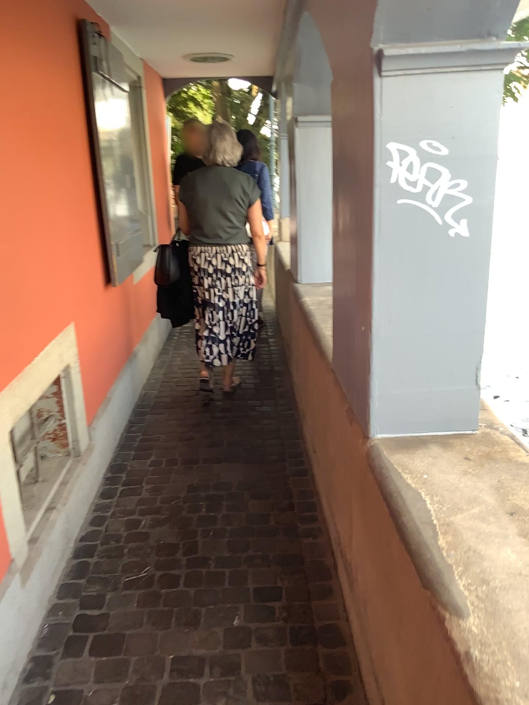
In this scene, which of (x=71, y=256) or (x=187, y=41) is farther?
(x=187, y=41)

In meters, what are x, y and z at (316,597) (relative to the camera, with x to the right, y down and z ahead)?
(0.18, 0.86, 2.00)

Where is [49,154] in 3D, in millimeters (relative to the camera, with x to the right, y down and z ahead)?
(-810, -722, 2223)

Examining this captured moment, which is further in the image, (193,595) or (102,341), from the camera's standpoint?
(102,341)

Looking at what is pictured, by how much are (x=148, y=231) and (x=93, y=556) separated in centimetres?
308

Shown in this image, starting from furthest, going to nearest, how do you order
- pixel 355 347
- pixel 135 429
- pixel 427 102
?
pixel 135 429, pixel 355 347, pixel 427 102

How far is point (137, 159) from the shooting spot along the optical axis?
4.57m

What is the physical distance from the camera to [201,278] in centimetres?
348

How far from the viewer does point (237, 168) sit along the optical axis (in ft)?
11.3

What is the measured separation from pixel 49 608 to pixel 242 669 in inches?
27.6

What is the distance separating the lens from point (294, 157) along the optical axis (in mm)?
3428

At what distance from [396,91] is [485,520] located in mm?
947

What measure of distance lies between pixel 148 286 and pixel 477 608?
12.1ft

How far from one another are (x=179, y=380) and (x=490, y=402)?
8.63 feet

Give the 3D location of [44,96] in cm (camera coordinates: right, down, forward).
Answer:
(-81, -92, 217)

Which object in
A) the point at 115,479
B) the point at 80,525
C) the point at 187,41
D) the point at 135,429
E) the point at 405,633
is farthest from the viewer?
the point at 187,41

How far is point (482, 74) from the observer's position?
1289 mm

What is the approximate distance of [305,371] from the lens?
2830 mm

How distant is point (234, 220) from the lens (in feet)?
11.1

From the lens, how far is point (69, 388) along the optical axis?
238cm

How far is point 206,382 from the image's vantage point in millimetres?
3760

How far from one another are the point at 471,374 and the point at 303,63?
2173 millimetres

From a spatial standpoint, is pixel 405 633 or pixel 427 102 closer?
pixel 405 633
